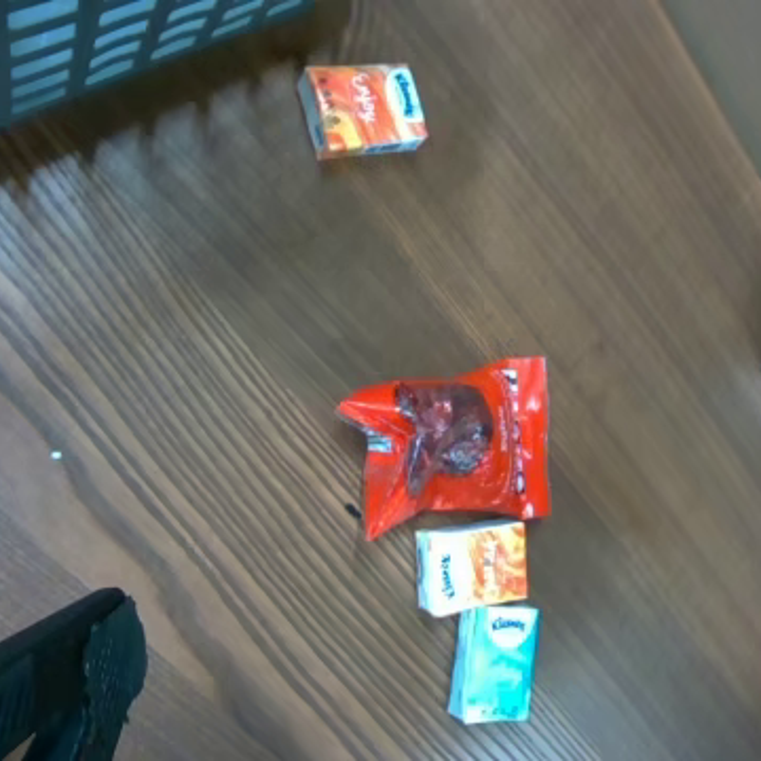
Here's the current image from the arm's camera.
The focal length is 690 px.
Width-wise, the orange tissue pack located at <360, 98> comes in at 7.5 centimeters.
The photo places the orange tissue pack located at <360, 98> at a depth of 43.6 centimeters.
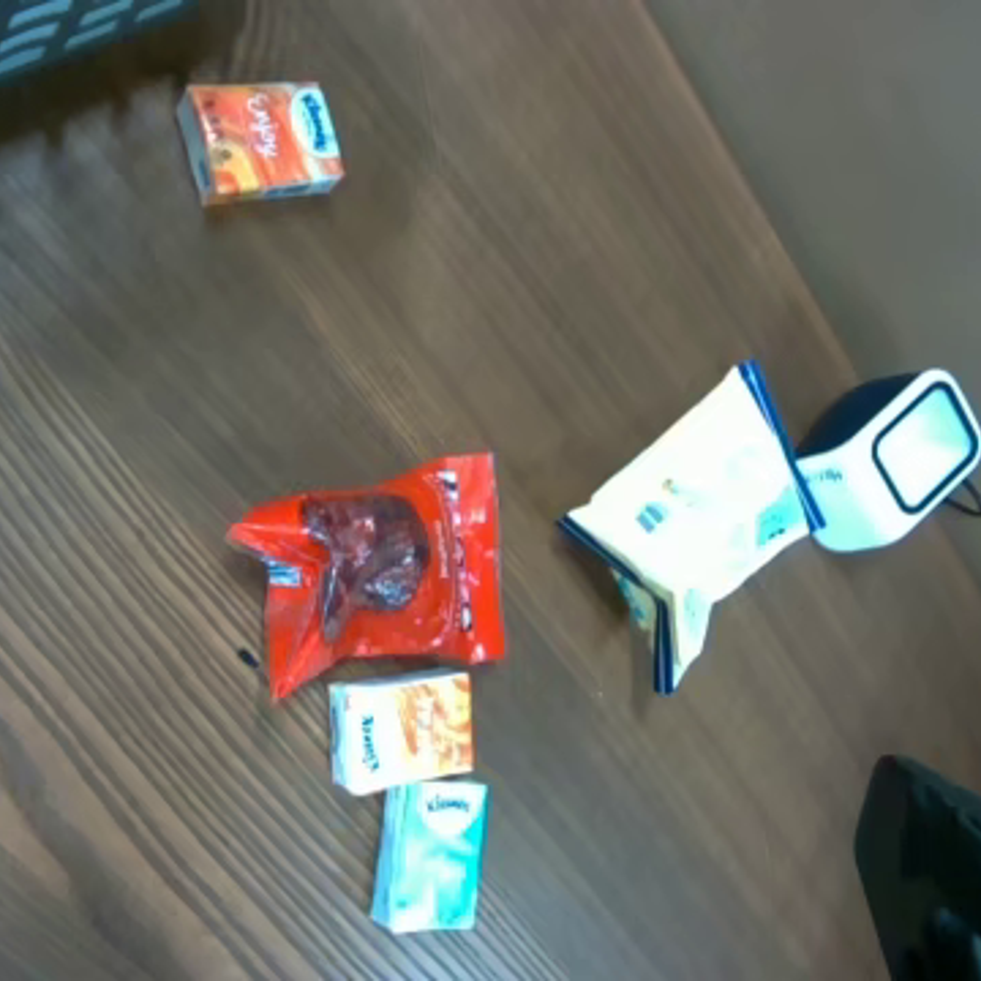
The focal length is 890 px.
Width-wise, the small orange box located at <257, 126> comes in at 7.5 centimeters.
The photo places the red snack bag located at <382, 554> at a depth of 42.6 centimeters.
